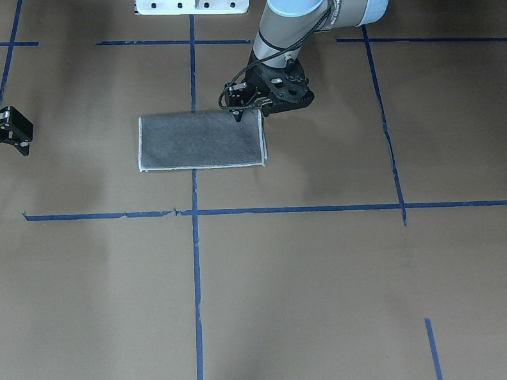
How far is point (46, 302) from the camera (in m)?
0.758
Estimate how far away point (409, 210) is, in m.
0.853
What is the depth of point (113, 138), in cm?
88.8
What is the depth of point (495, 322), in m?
0.777
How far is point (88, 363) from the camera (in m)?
0.725
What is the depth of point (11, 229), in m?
0.807
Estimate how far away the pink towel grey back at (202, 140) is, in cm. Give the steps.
Edge pixels: (201, 113), (203, 168)
True size: about 11.6 cm
Size in pixels = sqrt((203 - 201)^2 + (168 - 113)^2) = 55 px
Focal length: about 440 px
Depth = focal length * true size / size in pixels = 440 * 11.6 / 55 = 92.8 cm
